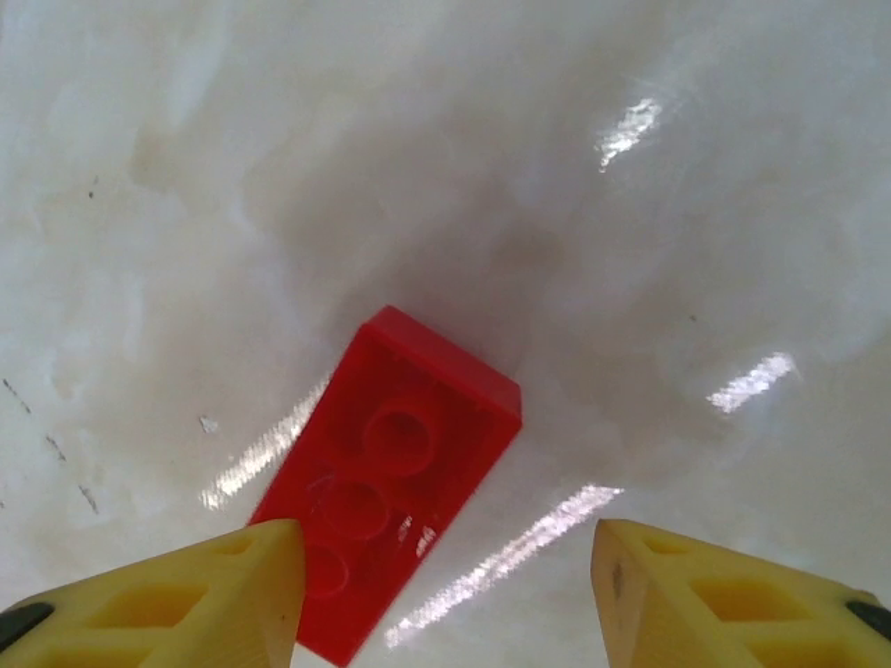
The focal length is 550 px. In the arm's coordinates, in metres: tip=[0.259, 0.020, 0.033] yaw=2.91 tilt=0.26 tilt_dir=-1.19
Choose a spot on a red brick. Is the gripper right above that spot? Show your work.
Red brick: pixel (397, 475)
Going straight down, the gripper lands at: (455, 523)
Error right in the image ~ -0.011 m
Error up in the image ~ 0.010 m
Image right, in the arm's axes = (cos(yaw), sin(yaw)) = (cos(2.91), sin(2.91)) = (-0.973, 0.230)
Image up, in the arm's axes = (-sin(yaw), cos(yaw)) = (-0.230, -0.973)
Move = error right * image right + error up * image up = -0.011 * (-0.973, 0.230) + 0.010 * (-0.230, -0.973) = (0.008, -0.012) m
Target = tip + move = (0.259, 0.020) + (0.008, -0.012) = (0.267, 0.008) m
Length of the move = sqrt(0.008**2 + (-0.012)**2) = 0.014 m
Lined up (within 0.02 m)? 0.014 < 0.02, so yes
